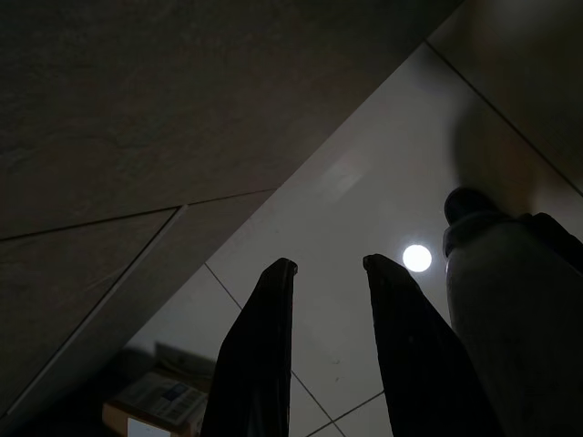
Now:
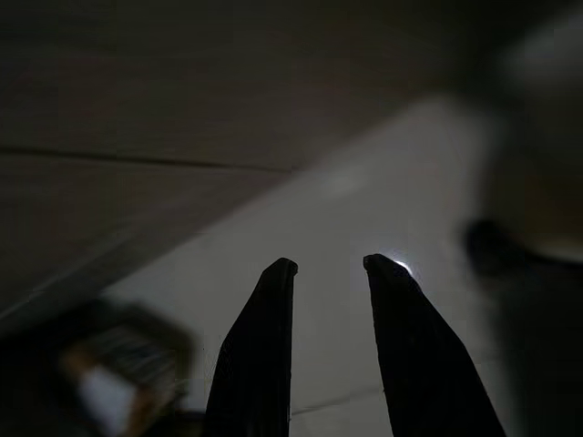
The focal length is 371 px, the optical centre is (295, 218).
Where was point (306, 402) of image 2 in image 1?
[340, 407]
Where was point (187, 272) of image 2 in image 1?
[198, 307]
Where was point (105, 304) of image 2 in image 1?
[130, 355]
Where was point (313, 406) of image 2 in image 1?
[348, 409]
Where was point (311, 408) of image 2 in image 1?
[346, 411]
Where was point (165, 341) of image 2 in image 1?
[193, 378]
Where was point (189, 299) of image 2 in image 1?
[207, 332]
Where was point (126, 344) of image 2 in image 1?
[156, 389]
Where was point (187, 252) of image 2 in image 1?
[193, 288]
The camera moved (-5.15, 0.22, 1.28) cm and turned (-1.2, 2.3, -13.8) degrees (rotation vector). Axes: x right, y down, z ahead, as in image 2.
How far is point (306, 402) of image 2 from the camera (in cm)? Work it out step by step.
In image 1: (340, 407)
Lens distortion: small
Without the rotation = (340, 407) rotated by (1.2, -2.3, 13.8) degrees = (280, 401)
Shift in x = 280 − 306 = -26 px
Pixels from centre = 280 − 295 = -15 px
Depth = (focal length × move right − pixels from centre × move ahead) ÷ shift = (371 × (-5.15) − (-15) × 1.28) ÷ (-26) = (-1910.65 − (-19.2)) ÷ (-26) = -1891.45 ÷ (-26) = 72.7 cm
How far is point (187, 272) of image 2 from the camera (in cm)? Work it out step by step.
In image 1: (198, 307)
Lens distortion: small
Without the rotation = (198, 307) rotated by (1.2, -2.3, 13.8) degrees = (165, 272)
Shift in x = 165 − 187 = -22 px
Pixels from centre = 165 − 295 = -130 px
Depth = (focal length × move right − pixels from centre × move ahead) ÷ shift = (371 × (-5.15) − (-130) × 1.28) ÷ (-22) = (-1910.65 − (-166.4)) ÷ (-22) = -1744.25 ÷ (-22) = 79.3 cm
